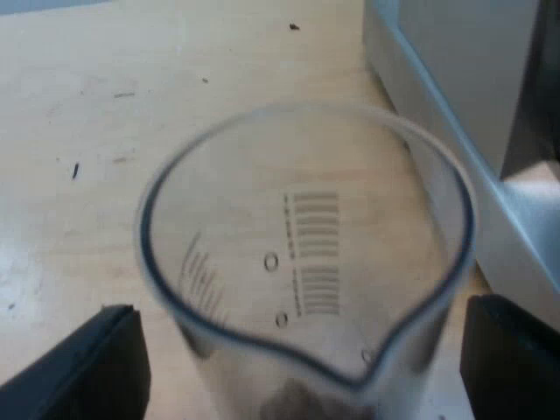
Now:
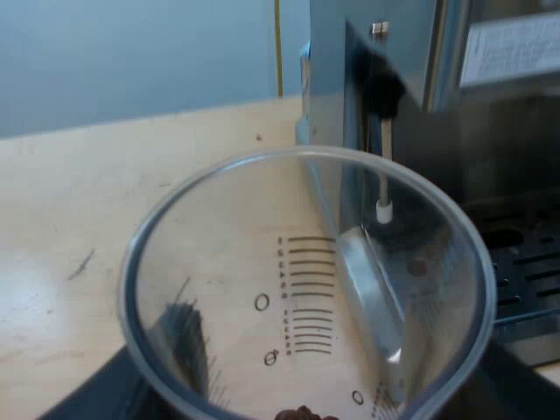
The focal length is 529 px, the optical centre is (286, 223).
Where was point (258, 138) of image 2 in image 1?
[293, 27]
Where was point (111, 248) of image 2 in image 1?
[4, 204]
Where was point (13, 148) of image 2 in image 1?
out of view
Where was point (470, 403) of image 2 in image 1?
on the gripper
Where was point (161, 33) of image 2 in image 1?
out of view
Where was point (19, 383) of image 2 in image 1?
out of view
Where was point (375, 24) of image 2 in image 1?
out of view
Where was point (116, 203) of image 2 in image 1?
[33, 123]
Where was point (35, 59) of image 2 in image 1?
out of view
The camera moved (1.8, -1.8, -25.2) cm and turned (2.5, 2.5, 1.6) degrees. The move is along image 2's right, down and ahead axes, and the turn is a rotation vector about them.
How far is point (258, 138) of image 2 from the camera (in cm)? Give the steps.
Match in image 1: (293, 27)
Lens distortion: small
Without the rotation = (293, 27) rotated by (-2.5, -2.5, -1.6) degrees = (265, 53)
Disparity in y = 53 − 138 = -85 px
Pixels from centre = 53 − 223 = -170 px
Depth = (focal length × move down − pixels from centre × move ahead) ÷ disparity = (529 × (-1.8) − (-170) × (-25.2)) ÷ (-85) = (-952.2 − 4284) ÷ (-85) = -5236.2 ÷ (-85) = 61.6 cm
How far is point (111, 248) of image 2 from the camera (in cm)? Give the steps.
Match in image 1: (4, 204)
Lens distortion: small
Without the rotation = (4, 204) rotated by (-2.5, -2.5, -1.6) degrees = (-26, 235)
Disparity in x = -26 − 111 = -137 px
Pixels from centre = -26 − 286 = -312 px
Depth = (focal length × move right − pixels from centre × move ahead) ÷ disparity = (529 × 1.8 − (-312) × (-25.2)) ÷ (-137) = (952.2 − 7862.4) ÷ (-137) = -6910.2 ÷ (-137) = 50.4 cm
